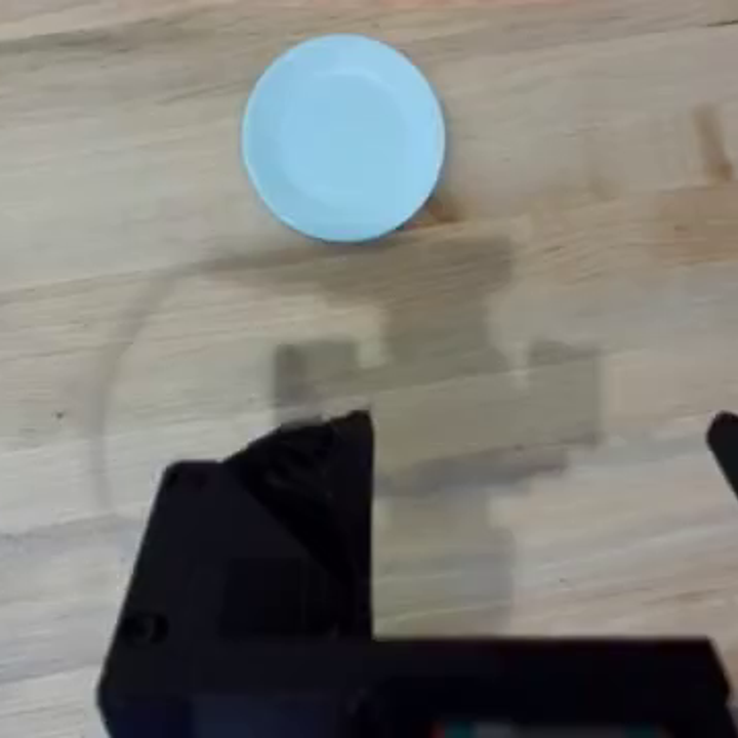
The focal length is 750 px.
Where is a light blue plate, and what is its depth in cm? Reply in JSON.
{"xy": [345, 115], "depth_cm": 42.5}
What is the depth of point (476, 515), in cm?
45.5
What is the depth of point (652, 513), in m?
0.461
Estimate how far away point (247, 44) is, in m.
0.425
